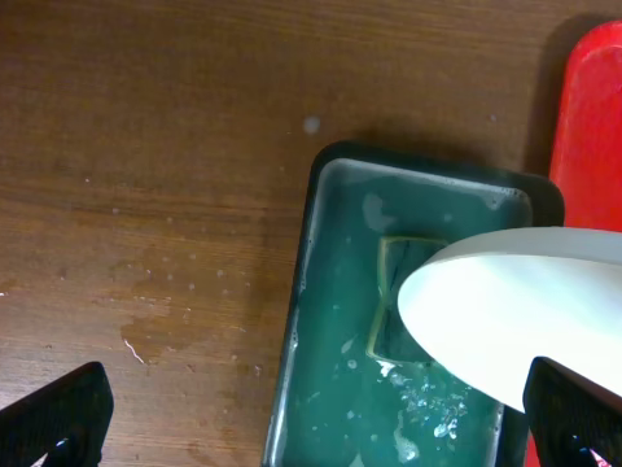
How much must you move, and which ways, to put your fingers on the dark green tray at (x=373, y=407) in centimeters? Use signs: + is right and up and forward.

4.1, -19.7, 16.7

